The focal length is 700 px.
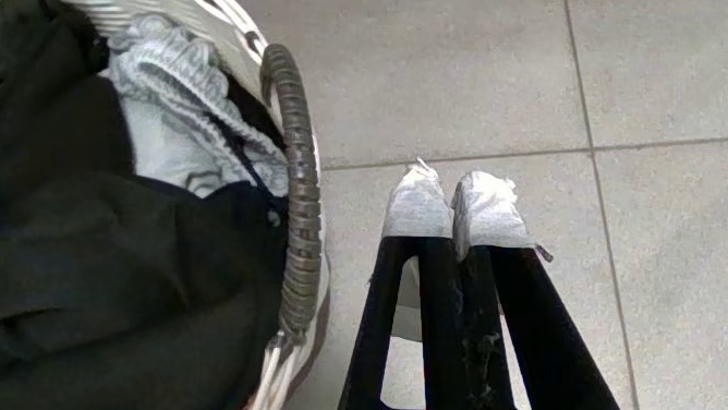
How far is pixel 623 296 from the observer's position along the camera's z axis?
2.095 feet

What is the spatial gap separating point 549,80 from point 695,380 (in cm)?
32.0

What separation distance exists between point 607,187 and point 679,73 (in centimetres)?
14.9

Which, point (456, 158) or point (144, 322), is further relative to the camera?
point (456, 158)

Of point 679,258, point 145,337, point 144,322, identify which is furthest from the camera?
point 679,258

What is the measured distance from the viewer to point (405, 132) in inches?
27.76

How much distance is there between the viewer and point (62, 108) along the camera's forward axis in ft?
1.297

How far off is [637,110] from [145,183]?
0.509m

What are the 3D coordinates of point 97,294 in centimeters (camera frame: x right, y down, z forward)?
(-12.9, 4.4, 34.5)

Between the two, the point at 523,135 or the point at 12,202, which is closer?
the point at 12,202

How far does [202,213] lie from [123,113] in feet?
0.325

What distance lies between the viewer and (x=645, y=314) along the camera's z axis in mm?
632

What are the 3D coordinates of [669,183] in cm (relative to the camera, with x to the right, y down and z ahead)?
(29.8, -2.0, 67.1)

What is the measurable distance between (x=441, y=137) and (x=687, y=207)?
24.6cm

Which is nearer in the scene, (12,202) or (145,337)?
(145,337)

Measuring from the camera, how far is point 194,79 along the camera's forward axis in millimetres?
429

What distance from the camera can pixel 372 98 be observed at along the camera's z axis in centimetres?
71.9

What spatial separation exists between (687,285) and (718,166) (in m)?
0.127

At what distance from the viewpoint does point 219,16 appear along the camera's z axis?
1.289 ft

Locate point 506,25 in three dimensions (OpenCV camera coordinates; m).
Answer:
(0.151, -0.188, 0.739)

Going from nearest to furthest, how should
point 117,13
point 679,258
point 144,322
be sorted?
point 144,322 → point 117,13 → point 679,258

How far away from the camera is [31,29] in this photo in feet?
1.265

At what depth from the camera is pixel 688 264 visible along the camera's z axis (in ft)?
2.114
